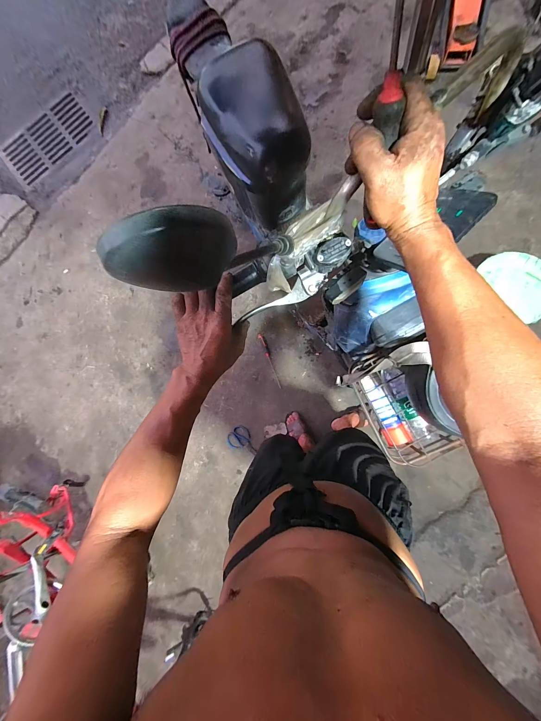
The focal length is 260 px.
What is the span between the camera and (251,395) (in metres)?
1.403

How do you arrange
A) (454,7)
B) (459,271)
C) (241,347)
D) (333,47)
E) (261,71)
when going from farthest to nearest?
1. (333,47)
2. (454,7)
3. (261,71)
4. (241,347)
5. (459,271)

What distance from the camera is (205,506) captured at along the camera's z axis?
1.368m

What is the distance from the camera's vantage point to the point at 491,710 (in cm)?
15.3

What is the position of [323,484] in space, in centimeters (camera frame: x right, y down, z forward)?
(7.9, 18.7, 39.3)

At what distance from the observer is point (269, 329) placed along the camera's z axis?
4.746 ft

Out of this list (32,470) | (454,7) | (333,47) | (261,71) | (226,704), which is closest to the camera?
(226,704)

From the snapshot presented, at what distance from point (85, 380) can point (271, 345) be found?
1203 millimetres

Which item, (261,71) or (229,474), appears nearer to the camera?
(261,71)

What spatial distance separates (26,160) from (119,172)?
0.892m

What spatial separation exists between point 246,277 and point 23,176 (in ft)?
8.733

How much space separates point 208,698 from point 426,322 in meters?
0.331

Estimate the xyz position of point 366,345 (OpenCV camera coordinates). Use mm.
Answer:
(231, -36, 629)

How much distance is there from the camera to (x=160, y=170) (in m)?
1.591

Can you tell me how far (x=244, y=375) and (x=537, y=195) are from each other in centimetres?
164.2

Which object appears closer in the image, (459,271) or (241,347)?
(459,271)

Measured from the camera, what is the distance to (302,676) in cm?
17.8

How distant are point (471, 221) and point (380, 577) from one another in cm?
46.0

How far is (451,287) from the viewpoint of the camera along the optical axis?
8.99 inches

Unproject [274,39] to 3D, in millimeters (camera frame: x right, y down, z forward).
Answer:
(23, -1854, 1509)

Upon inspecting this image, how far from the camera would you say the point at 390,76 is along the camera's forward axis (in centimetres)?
20.6

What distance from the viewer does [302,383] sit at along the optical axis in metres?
1.337

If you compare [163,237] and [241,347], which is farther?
[241,347]
